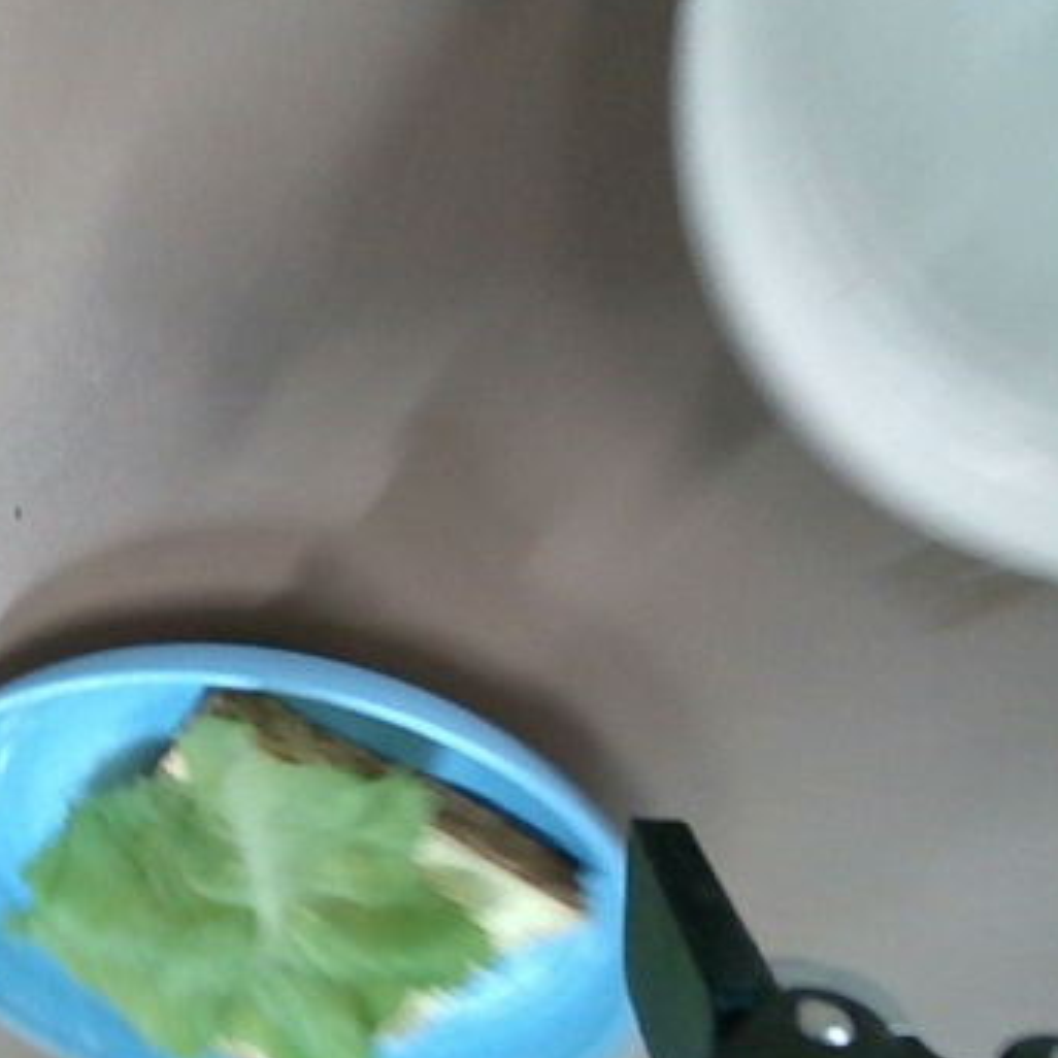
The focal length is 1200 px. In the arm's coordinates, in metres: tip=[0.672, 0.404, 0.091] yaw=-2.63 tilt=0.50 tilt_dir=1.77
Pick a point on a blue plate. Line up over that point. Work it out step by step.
Blue plate: at (536, 1028)
Spot straight below the gripper: (381, 446)
Gap right in the image ~ 0.046 m
Gap up in the image ~ -0.180 m
Image right, in the arm's axes = (cos(yaw), sin(yaw)) = (cos(-2.63), sin(-2.63)) = (-0.872, -0.490)
Image up, in the arm's axes = (-sin(yaw), cos(yaw)) = (0.490, -0.872)
Move = gap right * image right + gap up * image up = 0.046 * (-0.872, -0.490) + (-0.180) * (0.490, -0.872) = (-0.128, 0.134) m
Goal = tip + move = (0.672, 0.404) + (-0.128, 0.134) = (0.544, 0.538) m
Distance to move = sqrt((-0.128)**2 + 0.134**2) = 0.185 m
Lined up already (within 0.02 m)? 0.185 >= 0.02, so no
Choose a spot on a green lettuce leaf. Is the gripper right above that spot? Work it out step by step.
Green lettuce leaf: at (249, 904)
Spot straight below the gripper: (381, 446)
Gap right in the image ~ -0.026 m
Gap up in the image ~ -0.114 m
Image right, in the arm's axes = (cos(yaw), sin(yaw)) = (cos(-2.63), sin(-2.63)) = (-0.872, -0.490)
Image up, in the arm's axes = (-sin(yaw), cos(yaw)) = (0.490, -0.872)
Move = gap right * image right + gap up * image up = -0.026 * (-0.872, -0.490) + (-0.114) * (0.490, -0.872) = (-0.033, 0.112) m
Goal = tip + move = (0.672, 0.404) + (-0.033, 0.112) = (0.639, 0.516) m
Distance to move = sqrt((-0.033)**2 + 0.112**2) = 0.117 m
Lined up (within 0.02 m)? 0.117 >= 0.02, so no
